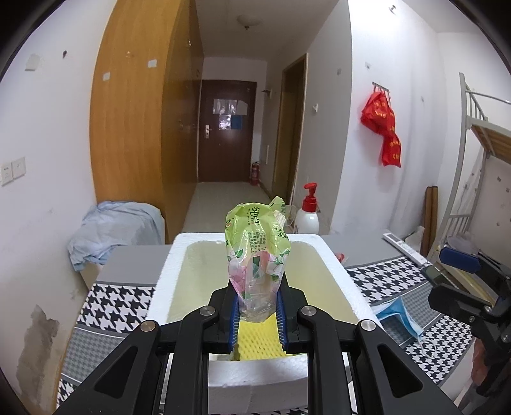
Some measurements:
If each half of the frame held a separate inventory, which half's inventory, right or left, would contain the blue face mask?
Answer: right
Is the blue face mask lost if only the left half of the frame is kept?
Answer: yes
